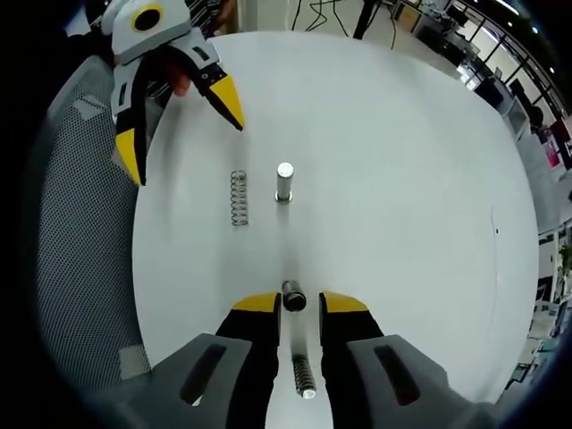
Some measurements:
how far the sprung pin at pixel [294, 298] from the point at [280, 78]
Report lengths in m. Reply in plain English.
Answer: The 3D distance between the sprung pin at pixel [294, 298] and the point at [280, 78] comes to 0.287 metres.
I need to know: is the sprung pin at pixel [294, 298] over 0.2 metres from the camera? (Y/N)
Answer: N
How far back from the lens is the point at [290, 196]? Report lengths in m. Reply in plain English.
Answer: The point at [290, 196] sits 0.185 metres from the camera.
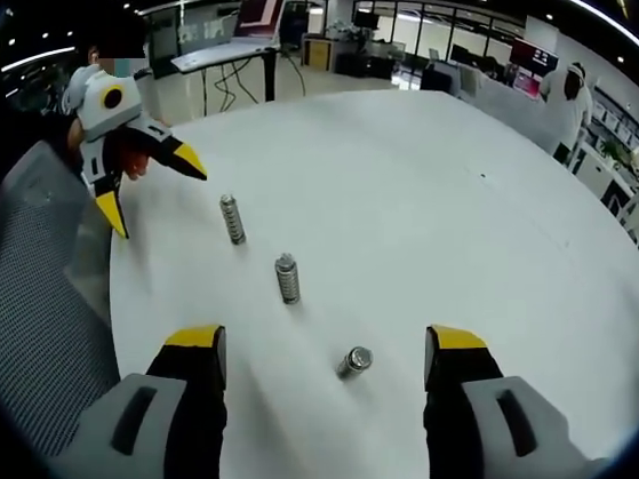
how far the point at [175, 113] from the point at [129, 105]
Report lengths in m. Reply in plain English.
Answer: The 3D distance between the point at [175, 113] and the point at [129, 105] comes to 2.708 metres.
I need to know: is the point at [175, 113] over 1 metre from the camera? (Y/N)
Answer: Y
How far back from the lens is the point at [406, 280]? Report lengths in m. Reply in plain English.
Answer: The point at [406, 280] sits 0.223 metres from the camera.
